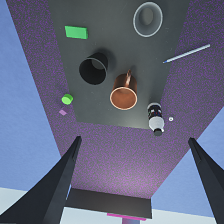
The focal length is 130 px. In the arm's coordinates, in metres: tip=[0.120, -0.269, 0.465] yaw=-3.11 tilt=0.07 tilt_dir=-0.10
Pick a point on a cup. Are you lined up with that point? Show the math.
Cup: pixel (148, 19)
Spot straight below the gripper: (136, 44)
Error right in the image ~ 0.029 m
Error up in the image ~ 0.065 m
Image right, in the arm's axes = (cos(yaw), sin(yaw)) = (cos(-3.11), sin(-3.11)) = (-1.000, -0.032)
Image up, in the arm's axes = (-sin(yaw), cos(yaw)) = (0.032, -1.000)
Move = error right * image right + error up * image up = 0.029 * (-1.000, -0.032) + 0.065 * (0.032, -1.000) = (-0.027, -0.066) m
New position = tip + move = (0.120, -0.269) + (-0.027, -0.066) = (0.093, -0.335) m
Distance to move = sqrt((-0.027)**2 + (-0.066)**2) = 0.071 m
Lined up (within 0.02 m)? 0.071 >= 0.02, so no
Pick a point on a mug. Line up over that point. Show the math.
Mug: pixel (124, 94)
Spot straight below the gripper: (136, 44)
Error right in the image ~ -0.038 m
Error up in the image ~ -0.189 m
Image right, in the arm's axes = (cos(yaw), sin(yaw)) = (cos(-3.11), sin(-3.11)) = (-1.000, -0.032)
Image up, in the arm's axes = (-sin(yaw), cos(yaw)) = (0.032, -1.000)
Move = error right * image right + error up * image up = -0.038 * (-1.000, -0.032) + (-0.189) * (0.032, -1.000) = (0.032, 0.190) m
New position = tip + move = (0.120, -0.269) + (0.032, 0.190) = (0.152, -0.079) m
Distance to move = sqrt(0.032**2 + 0.190**2) = 0.193 m
Lined up before moving (within 0.02 m)? 0.193 >= 0.02, so no
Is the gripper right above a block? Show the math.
Block: pixel (76, 31)
Spot straight below the gripper: (136, 44)
Error right in the image ~ -0.185 m
Error up in the image ~ 0.035 m
Image right, in the arm's axes = (cos(yaw), sin(yaw)) = (cos(-3.11), sin(-3.11)) = (-1.000, -0.032)
Image up, in the arm's axes = (-sin(yaw), cos(yaw)) = (0.032, -1.000)
Move = error right * image right + error up * image up = -0.185 * (-1.000, -0.032) + 0.035 * (0.032, -1.000) = (0.186, -0.029) m
New position = tip + move = (0.120, -0.269) + (0.186, -0.029) = (0.306, -0.298) m
Distance to move = sqrt(0.186**2 + (-0.029)**2) = 0.188 m
Lined up (within 0.02 m)? 0.188 >= 0.02, so no
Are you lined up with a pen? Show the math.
Pen: pixel (187, 53)
Spot straight below the gripper: (136, 44)
Error right in the image ~ 0.166 m
Error up in the image ~ -0.024 m
Image right, in the arm's axes = (cos(yaw), sin(yaw)) = (cos(-3.11), sin(-3.11)) = (-1.000, -0.032)
Image up, in the arm's axes = (-sin(yaw), cos(yaw)) = (0.032, -1.000)
Move = error right * image right + error up * image up = 0.166 * (-1.000, -0.032) + (-0.024) * (0.032, -1.000) = (-0.167, 0.019) m
New position = tip + move = (0.120, -0.269) + (-0.167, 0.019) = (-0.047, -0.250) m
Distance to move = sqrt((-0.167)**2 + 0.019**2) = 0.168 m
Lined up (within 0.02 m)? 0.168 >= 0.02, so no
